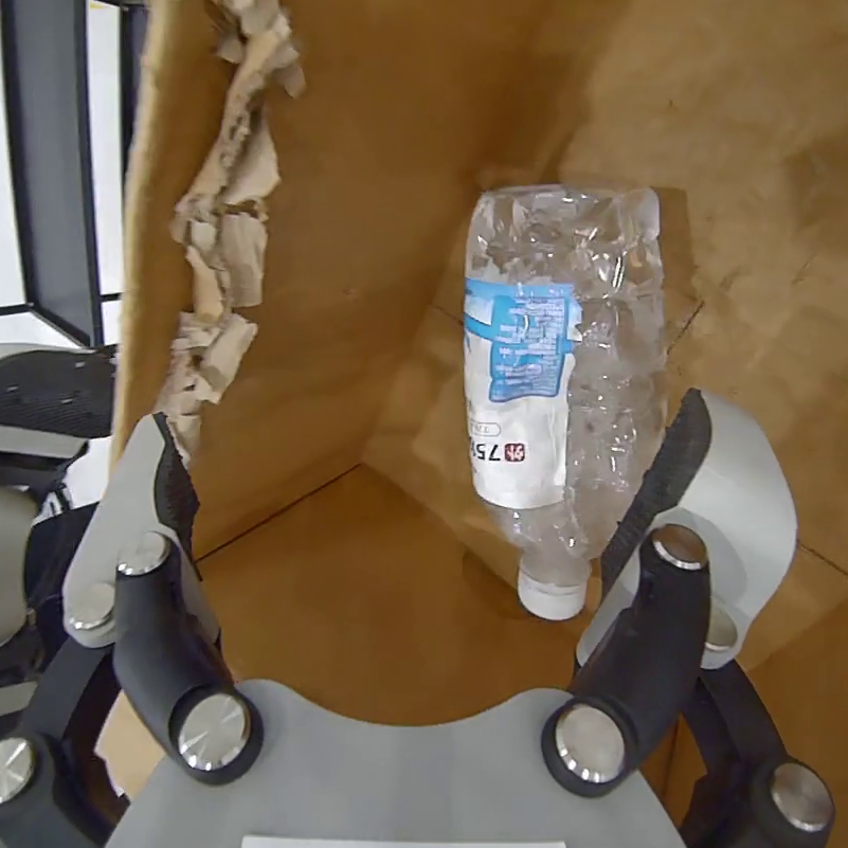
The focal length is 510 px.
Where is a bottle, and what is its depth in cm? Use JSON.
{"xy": [565, 334], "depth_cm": 18.2}
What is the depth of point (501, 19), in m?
0.168
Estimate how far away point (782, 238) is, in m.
0.174
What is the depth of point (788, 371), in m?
0.184
